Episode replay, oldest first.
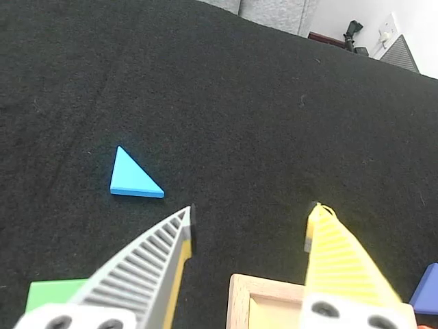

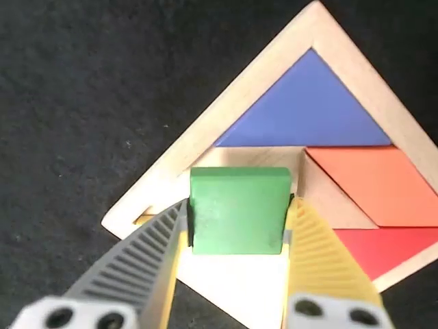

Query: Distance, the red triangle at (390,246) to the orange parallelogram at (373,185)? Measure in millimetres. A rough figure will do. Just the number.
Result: 36
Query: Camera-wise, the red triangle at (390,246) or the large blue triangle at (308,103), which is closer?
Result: large blue triangle
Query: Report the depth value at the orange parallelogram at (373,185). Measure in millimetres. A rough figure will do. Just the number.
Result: 127
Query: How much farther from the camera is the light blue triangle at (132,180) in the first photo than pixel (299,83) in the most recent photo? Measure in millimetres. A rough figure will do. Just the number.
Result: 93
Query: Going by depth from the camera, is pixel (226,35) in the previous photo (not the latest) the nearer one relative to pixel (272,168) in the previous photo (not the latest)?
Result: nope
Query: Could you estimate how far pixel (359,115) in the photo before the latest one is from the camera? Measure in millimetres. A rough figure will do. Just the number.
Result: 297
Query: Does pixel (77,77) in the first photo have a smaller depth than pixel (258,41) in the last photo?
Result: nope
